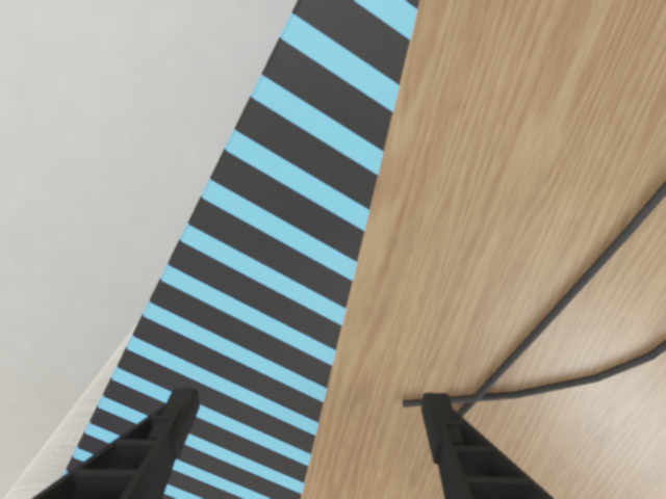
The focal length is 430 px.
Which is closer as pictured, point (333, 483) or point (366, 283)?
point (366, 283)

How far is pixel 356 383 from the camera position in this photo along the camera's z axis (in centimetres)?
30.8

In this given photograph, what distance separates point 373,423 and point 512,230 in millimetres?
176

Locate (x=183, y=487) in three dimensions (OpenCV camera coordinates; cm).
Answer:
(-12.6, 20.0, 36.3)

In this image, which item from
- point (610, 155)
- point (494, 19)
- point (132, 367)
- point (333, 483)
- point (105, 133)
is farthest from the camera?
point (105, 133)

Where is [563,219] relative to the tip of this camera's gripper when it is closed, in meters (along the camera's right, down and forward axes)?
(0.143, -0.078, 0.078)

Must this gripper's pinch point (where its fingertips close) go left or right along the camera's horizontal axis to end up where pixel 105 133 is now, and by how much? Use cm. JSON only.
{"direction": "left", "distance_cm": 52.7}

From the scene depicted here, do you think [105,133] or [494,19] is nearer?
[494,19]

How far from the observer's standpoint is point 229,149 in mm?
240

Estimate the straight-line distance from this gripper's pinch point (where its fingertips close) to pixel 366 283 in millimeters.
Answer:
112

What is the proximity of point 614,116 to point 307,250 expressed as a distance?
0.18m

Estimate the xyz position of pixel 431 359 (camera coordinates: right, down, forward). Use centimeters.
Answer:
(6.8, 7.6, 29.7)

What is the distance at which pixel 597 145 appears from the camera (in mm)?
232

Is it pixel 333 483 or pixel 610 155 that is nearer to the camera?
pixel 610 155

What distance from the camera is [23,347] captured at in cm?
130.0

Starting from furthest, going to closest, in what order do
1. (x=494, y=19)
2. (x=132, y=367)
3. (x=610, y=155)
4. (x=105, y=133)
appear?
(x=105, y=133) > (x=132, y=367) > (x=610, y=155) > (x=494, y=19)

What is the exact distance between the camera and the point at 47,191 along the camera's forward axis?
108.3 centimetres

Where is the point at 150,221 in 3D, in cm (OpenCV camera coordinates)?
(-47.0, -7.1, 111.0)

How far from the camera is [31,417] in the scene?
1.43 metres

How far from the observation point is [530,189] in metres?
0.24

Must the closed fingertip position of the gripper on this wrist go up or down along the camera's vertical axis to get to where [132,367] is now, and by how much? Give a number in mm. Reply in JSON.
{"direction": "down", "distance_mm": 24}

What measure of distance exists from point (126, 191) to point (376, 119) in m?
1.01

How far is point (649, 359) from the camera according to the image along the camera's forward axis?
0.934ft

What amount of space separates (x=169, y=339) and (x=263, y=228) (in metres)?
0.11

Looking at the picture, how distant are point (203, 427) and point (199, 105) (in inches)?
32.47

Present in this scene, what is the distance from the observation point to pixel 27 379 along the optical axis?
135.5 centimetres

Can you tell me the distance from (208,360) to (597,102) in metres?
0.28
